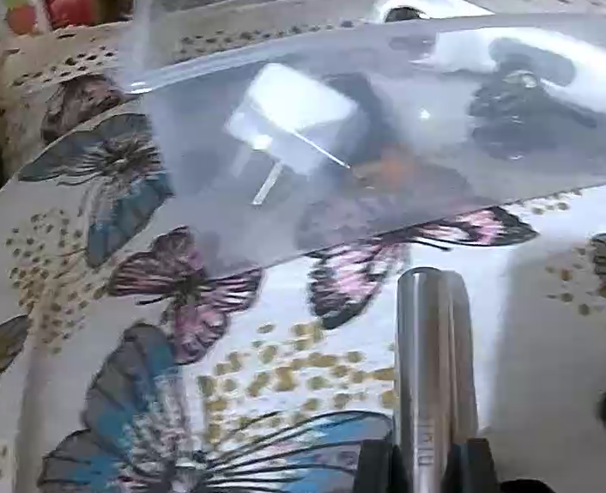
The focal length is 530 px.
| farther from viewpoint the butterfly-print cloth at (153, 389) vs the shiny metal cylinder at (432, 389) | the butterfly-print cloth |
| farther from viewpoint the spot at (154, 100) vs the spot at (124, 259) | the spot at (124, 259) |
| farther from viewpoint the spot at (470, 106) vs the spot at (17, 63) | the spot at (17, 63) |
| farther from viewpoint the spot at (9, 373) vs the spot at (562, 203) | the spot at (562, 203) |
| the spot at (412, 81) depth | 13.3 cm |
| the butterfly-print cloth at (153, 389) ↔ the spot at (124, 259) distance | 5.5 cm |
